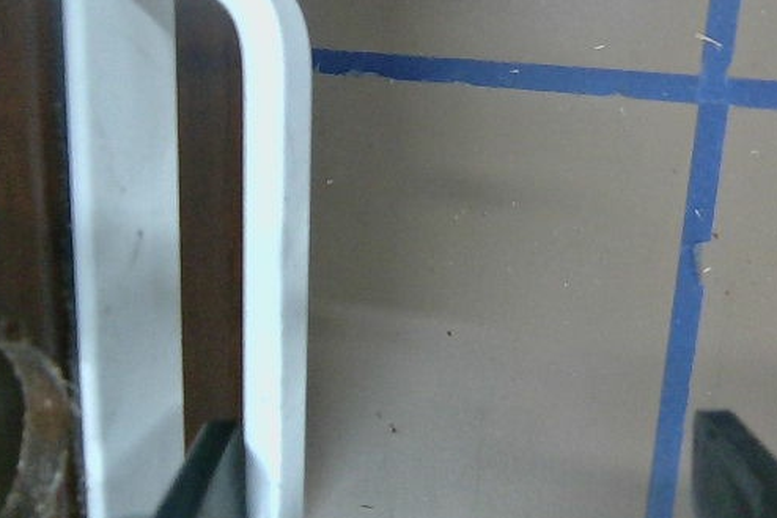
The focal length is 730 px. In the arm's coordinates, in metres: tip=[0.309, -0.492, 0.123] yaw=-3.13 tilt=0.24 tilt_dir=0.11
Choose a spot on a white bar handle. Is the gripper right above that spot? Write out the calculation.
White bar handle: at (277, 227)
Going straight down, the gripper lands at: (524, 275)
Offset right in the image ≈ -0.027 m
Offset up in the image ≈ 0.051 m
Image right, in the arm's axes = (cos(yaw), sin(yaw)) = (cos(-3.13), sin(-3.13)) = (-1.000, -0.012)
Image up, in the arm's axes = (-sin(yaw), cos(yaw)) = (0.012, -1.000)
Move = offset right * image right + offset up * image up = -0.027 * (-1.000, -0.012) + 0.051 * (0.012, -1.000) = (0.028, -0.051) m
Target = tip + move = (0.309, -0.492) + (0.028, -0.051) = (0.337, -0.543) m
Length of the move = sqrt(0.028^2 + (-0.051)^2) = 0.058 m
Lined up (within 0.02 m)? 0.058 >= 0.02, so no
